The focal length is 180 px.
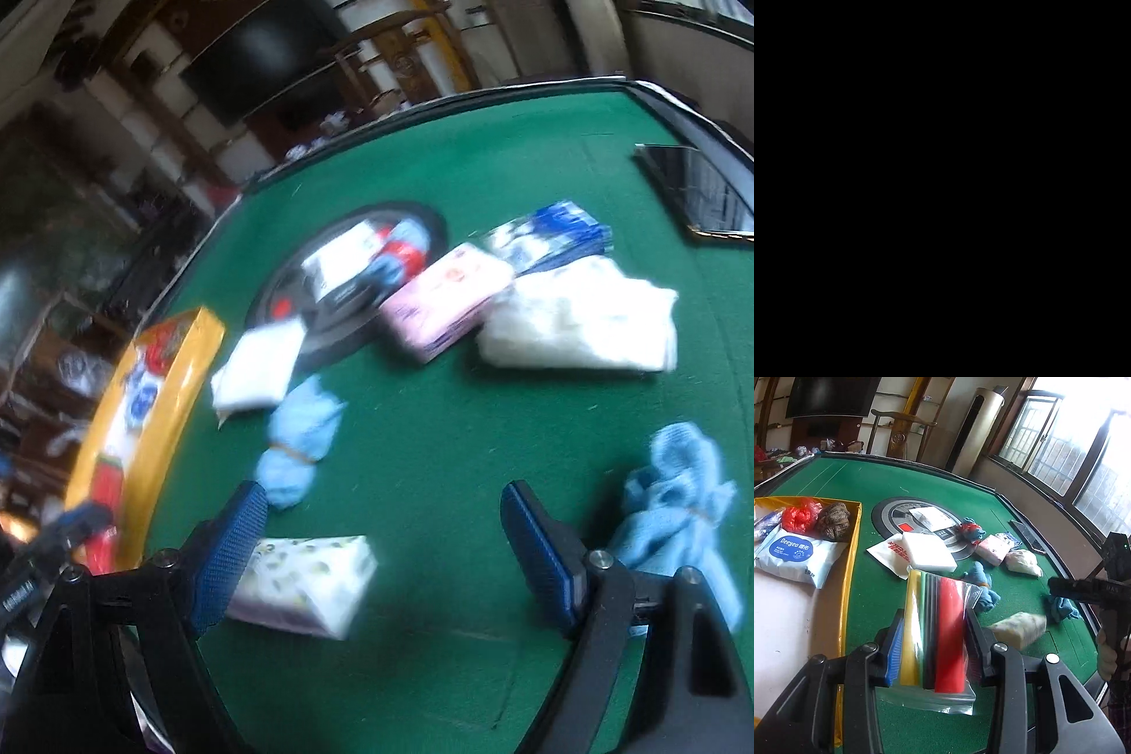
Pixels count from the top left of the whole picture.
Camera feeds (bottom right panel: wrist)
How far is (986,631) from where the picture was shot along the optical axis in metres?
0.090

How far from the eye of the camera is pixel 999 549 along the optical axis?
1.156 ft

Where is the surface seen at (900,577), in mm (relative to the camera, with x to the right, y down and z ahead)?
(-56, 16, 235)

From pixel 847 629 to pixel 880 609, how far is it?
46 millimetres

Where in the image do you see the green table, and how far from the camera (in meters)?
[873,487], 0.411 meters

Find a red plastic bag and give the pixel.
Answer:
(798,516)

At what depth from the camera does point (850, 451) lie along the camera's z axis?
5.475ft

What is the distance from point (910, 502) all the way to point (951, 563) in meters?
0.227

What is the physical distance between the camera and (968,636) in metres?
0.095

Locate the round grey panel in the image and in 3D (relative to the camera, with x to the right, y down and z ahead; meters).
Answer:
(891, 516), at (-0.100, -0.097, 0.336)

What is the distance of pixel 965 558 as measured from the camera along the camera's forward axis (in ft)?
1.077

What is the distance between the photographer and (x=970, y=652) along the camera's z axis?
0.277ft

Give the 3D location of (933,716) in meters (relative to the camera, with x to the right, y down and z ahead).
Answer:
(-0.007, 0.145, 0.126)

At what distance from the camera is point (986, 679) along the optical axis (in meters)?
0.062

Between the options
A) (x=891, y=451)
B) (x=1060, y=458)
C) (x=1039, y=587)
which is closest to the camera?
(x=1039, y=587)

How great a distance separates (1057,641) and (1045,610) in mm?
73

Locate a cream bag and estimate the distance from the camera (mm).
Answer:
(1023, 561), 345 mm

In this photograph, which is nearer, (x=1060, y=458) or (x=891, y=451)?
(x=891, y=451)

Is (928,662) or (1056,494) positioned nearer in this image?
(928,662)

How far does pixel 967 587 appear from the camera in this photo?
0.127 metres

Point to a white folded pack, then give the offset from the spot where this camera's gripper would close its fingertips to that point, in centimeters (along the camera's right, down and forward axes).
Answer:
(927, 554), offset (-1.5, -5.3, 12.8)

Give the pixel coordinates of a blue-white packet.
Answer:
[762, 525]

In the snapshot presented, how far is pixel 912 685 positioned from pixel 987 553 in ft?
0.934
